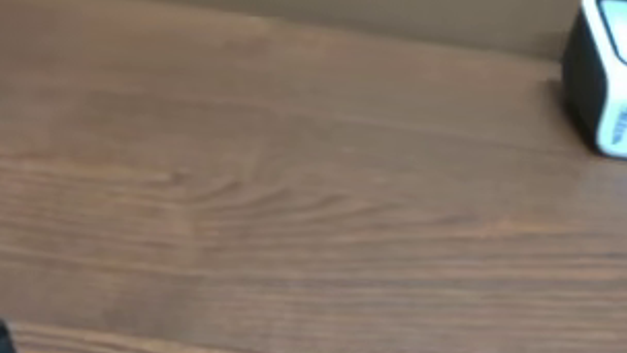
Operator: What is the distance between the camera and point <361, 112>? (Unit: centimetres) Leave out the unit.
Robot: 49
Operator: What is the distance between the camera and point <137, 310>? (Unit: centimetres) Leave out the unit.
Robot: 32
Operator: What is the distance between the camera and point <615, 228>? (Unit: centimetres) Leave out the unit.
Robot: 42
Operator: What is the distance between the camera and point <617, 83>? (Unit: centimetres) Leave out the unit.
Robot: 46
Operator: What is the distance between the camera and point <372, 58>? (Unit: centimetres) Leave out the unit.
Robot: 57
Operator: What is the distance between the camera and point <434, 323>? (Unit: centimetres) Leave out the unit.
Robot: 33
